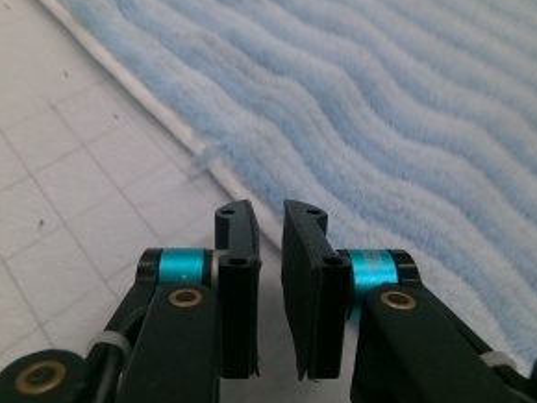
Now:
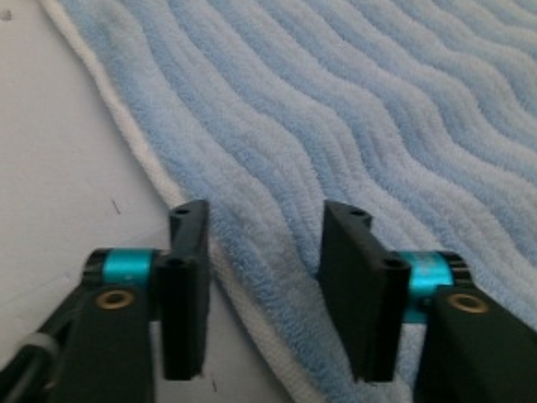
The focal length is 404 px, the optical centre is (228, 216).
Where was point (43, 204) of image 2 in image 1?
out of view
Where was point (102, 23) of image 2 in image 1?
out of view
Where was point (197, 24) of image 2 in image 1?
out of view
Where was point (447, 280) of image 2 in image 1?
on the gripper
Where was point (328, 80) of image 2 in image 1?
out of view
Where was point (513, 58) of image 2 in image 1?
out of view
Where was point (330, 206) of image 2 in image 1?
on the gripper
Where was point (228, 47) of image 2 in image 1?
out of view
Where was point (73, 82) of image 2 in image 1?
out of view
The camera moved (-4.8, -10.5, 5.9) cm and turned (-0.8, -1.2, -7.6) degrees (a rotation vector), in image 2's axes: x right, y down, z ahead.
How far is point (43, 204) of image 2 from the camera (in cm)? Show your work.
Match in image 1: out of view, so can't triangulate
Depth by eye ≈ 11.9 cm
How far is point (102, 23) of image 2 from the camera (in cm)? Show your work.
Match in image 1: out of view, so can't triangulate
Depth by eye ≈ 16.2 cm
